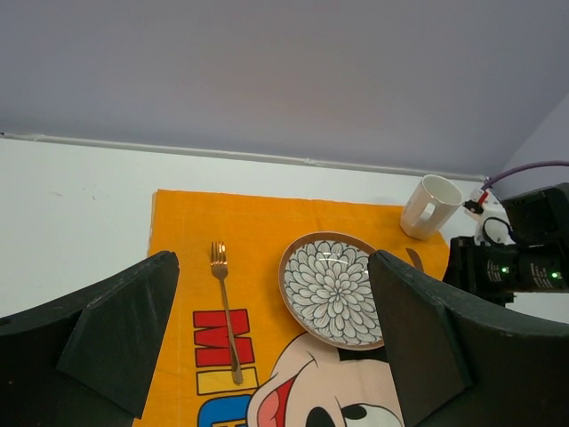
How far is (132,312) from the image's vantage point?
0.11m

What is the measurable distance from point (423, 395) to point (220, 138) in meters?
0.68

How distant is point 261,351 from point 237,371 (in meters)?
0.04

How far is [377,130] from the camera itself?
30.40 inches

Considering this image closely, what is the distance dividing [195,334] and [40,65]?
501mm

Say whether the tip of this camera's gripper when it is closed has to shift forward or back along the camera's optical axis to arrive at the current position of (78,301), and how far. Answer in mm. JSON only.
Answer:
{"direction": "back", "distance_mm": 60}

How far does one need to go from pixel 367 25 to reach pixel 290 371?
1.874 ft

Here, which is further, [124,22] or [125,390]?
[124,22]

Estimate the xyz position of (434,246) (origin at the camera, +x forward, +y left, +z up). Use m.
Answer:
(0.682, -0.290, -0.055)

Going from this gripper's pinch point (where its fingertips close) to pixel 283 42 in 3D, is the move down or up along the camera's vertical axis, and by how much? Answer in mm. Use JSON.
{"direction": "up", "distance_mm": 321}

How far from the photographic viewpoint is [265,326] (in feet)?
1.57

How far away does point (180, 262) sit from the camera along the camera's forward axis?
1.684 feet

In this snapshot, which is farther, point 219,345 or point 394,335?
point 219,345

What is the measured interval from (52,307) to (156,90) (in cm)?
61.8

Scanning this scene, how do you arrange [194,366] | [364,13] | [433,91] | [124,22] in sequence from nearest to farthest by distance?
[194,366] → [124,22] → [364,13] → [433,91]

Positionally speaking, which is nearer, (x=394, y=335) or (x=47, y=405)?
(x=47, y=405)

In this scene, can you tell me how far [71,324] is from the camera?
3.04 inches

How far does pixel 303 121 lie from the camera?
723 millimetres

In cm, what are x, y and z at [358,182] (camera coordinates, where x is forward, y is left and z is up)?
(77.2, -15.9, 7.9)

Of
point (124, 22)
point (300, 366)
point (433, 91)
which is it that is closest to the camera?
point (300, 366)

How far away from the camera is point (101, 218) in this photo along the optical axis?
0.53 meters

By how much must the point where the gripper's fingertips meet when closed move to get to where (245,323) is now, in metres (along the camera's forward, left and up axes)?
(0.324, 0.050, -0.126)

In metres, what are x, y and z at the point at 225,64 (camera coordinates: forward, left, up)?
(0.610, 0.109, 0.272)

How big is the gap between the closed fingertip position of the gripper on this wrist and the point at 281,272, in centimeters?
37.1

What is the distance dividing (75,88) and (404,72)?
607 millimetres

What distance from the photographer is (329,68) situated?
648 millimetres

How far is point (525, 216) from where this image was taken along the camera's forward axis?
39.2 cm
